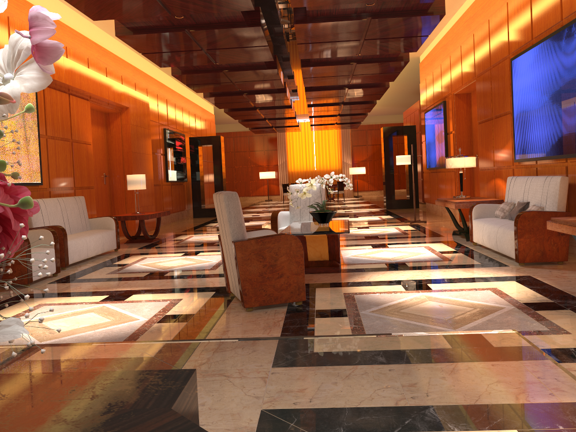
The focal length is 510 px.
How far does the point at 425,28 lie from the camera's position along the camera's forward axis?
25.6 ft

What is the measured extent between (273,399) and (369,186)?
2661 cm

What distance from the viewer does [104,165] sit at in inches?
421

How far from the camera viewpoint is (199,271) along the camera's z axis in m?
6.12

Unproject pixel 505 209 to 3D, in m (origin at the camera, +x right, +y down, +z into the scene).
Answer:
(2.80, -0.08, 6.56)

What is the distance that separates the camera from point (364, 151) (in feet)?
87.8

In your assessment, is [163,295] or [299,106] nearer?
[163,295]

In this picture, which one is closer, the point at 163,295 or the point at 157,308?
the point at 157,308

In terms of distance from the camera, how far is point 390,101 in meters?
21.5

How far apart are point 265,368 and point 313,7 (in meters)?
6.84

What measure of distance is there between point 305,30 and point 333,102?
8.35 meters

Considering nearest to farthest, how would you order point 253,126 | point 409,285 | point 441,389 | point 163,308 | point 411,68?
point 441,389 → point 163,308 → point 409,285 → point 411,68 → point 253,126

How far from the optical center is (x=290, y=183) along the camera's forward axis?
27.1 metres

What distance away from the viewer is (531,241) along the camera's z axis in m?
5.38

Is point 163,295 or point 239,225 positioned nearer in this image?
point 239,225

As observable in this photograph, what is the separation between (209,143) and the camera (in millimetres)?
15613

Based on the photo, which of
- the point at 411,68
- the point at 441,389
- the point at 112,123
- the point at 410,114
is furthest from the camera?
the point at 410,114

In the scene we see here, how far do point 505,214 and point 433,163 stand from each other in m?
5.86

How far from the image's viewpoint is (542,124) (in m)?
6.19

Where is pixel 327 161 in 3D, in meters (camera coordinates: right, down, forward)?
(2.08, -2.89, 26.83)

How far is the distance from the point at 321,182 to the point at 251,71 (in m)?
5.06

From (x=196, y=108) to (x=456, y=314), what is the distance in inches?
599

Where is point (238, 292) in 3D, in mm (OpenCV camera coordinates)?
(-407, 627, 4255)
